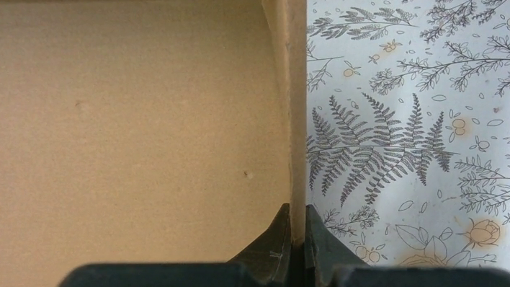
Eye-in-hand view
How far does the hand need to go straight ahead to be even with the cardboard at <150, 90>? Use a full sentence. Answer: The forward distance from the fingertips along the gripper's pointing direction to the cardboard at <150, 90> is 3.8 cm.
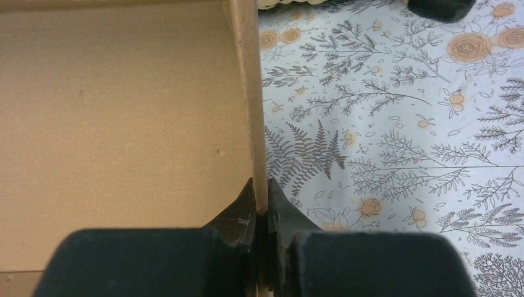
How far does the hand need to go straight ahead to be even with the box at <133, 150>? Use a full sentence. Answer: The forward distance from the fingertips along the gripper's pointing direction to the box at <133, 150> is 2.0 cm.
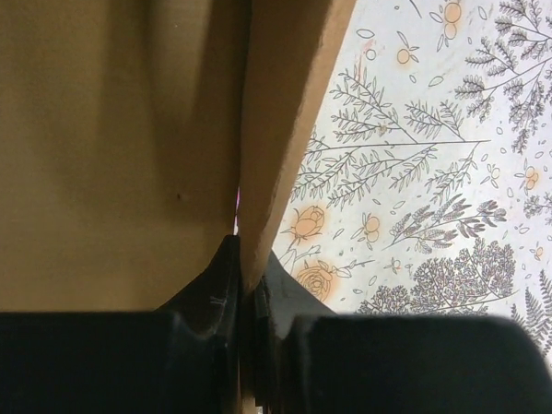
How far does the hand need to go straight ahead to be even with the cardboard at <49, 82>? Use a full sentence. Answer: The forward distance from the fingertips along the gripper's pointing direction to the cardboard at <49, 82> is 4.3 cm.
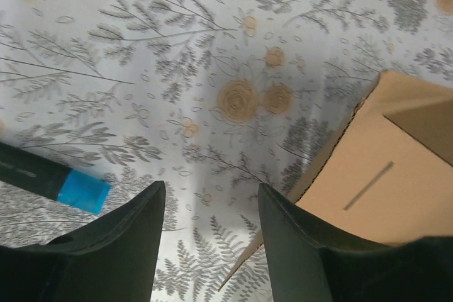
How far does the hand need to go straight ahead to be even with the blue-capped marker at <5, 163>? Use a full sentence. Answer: The forward distance from the fingertips along the gripper's pointing direction to the blue-capped marker at <5, 163> is 3.3 cm.
